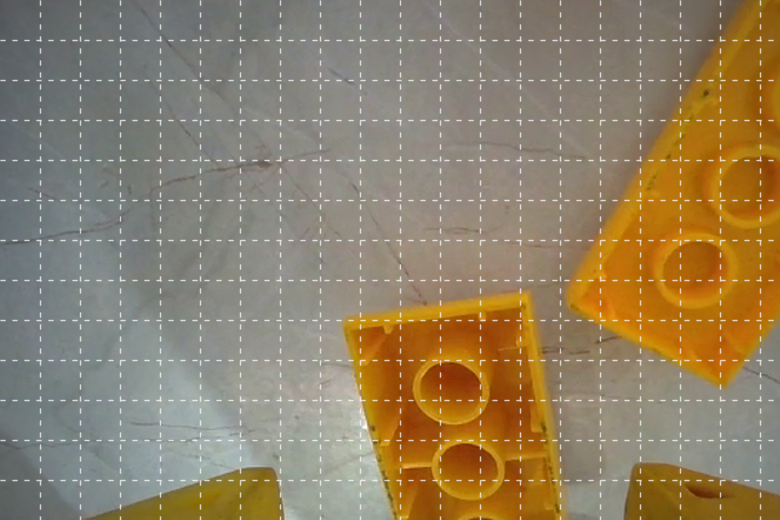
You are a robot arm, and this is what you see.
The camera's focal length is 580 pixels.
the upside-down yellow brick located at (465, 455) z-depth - 10.8 centimeters
